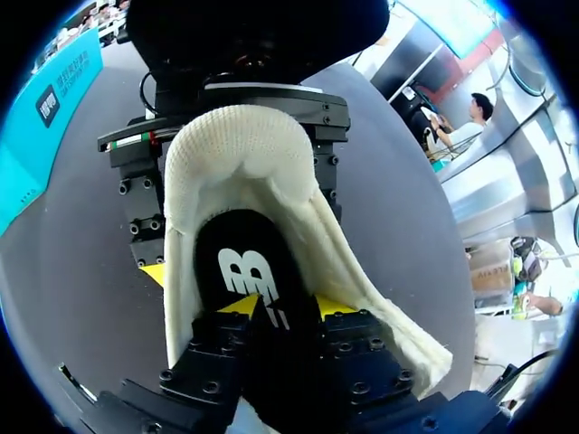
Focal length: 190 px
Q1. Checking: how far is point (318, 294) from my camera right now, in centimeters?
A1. 9.6

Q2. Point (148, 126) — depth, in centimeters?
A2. 6.1

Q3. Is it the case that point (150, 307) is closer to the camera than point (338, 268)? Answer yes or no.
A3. No

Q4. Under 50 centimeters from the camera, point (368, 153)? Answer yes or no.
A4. Yes

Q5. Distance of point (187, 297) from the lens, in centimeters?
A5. 6.8

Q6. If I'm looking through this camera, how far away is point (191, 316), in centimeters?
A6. 6.9

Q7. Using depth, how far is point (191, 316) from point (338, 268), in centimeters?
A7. 6.8

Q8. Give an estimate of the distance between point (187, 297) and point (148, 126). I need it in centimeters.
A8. 7.8

